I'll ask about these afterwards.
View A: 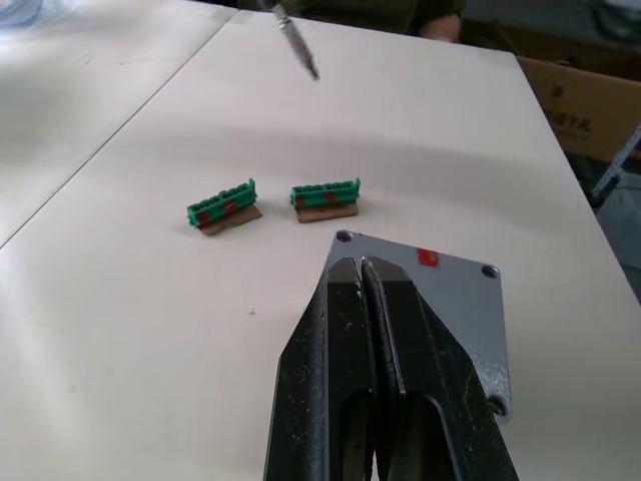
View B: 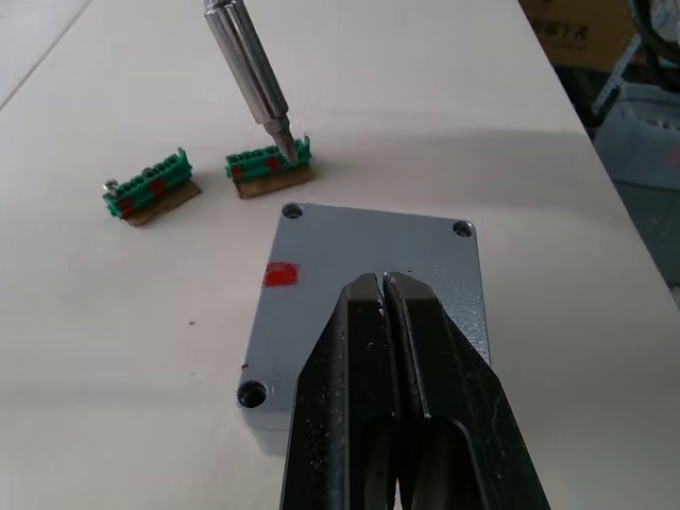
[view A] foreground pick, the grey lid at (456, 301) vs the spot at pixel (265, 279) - The grey lid at (456, 301)
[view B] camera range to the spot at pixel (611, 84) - 49.2 inches
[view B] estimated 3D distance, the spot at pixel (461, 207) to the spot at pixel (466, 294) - 4.4 inches
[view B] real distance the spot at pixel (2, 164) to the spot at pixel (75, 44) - 5.3 inches
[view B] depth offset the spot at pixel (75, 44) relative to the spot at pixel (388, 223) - 6.5 inches
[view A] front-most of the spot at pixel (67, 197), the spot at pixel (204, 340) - The spot at pixel (204, 340)
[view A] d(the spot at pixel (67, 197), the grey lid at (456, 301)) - 10.0 inches
